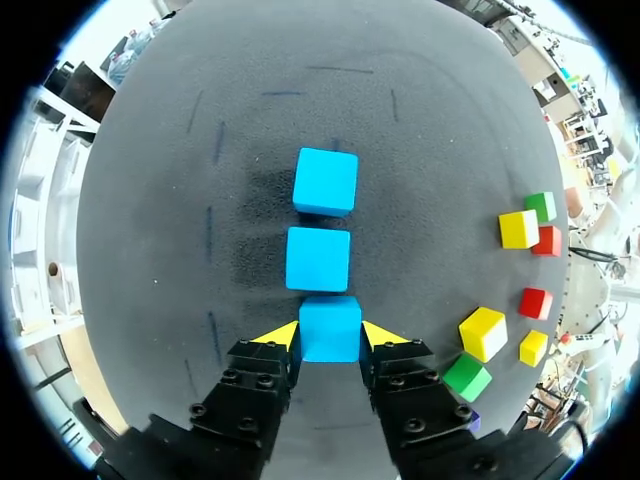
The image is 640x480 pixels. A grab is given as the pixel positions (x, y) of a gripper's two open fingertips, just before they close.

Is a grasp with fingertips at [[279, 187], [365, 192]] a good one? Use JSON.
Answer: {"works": true}

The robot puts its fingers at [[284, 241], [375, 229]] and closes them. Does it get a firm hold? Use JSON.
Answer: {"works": false, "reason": "slips"}

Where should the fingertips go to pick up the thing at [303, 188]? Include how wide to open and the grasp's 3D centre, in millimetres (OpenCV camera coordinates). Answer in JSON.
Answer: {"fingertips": [[279, 187], [365, 194]], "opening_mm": 52, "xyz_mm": [-4, -32, 122]}

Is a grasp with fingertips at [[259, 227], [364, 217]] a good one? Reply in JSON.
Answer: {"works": false, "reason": "blocked"}

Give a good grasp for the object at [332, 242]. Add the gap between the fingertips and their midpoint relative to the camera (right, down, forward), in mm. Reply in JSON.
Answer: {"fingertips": [[272, 257], [360, 259]], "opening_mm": 52, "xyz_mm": [-7, 8, 122]}

